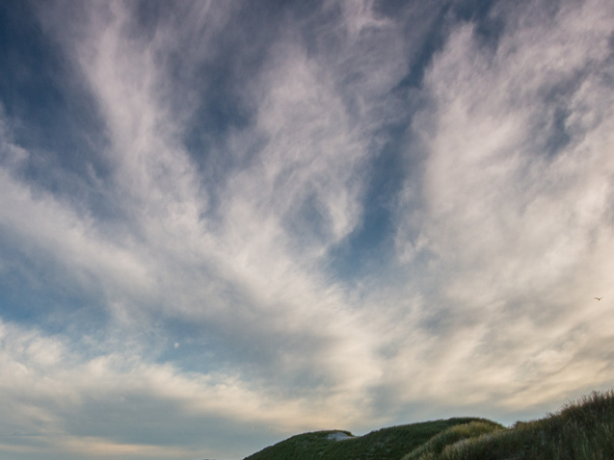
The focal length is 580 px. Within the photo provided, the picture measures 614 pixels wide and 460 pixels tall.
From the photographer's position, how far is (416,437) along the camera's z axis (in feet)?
125

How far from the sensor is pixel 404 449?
36198 millimetres

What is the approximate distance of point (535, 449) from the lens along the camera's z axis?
52.3 feet

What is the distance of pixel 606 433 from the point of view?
1499 centimetres

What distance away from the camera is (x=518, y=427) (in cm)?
1770
